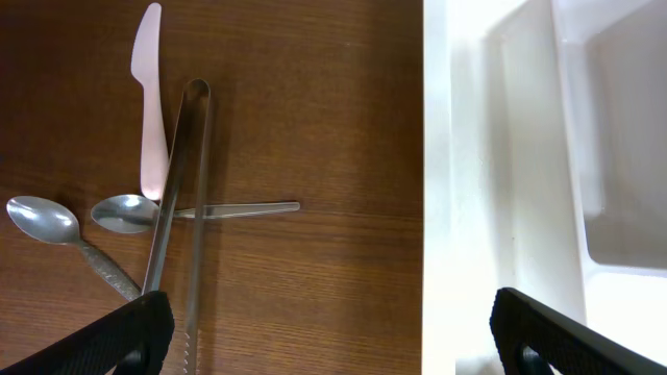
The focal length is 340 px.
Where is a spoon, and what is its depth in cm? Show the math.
Location: (45, 220)
Endpoints: (11, 198), (121, 269)
Size in the image = √((121 - 11)² + (269 - 198)²) = 131 px
True size ≈ 8.2 cm
Depth = focal length × true size / size in the image = 340 × 8.2 / 131 = 21.3 cm
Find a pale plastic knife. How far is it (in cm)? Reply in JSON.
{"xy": [144, 52], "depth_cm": 27.7}
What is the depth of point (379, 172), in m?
0.254
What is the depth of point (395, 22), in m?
0.288
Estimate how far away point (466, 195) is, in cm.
24.9
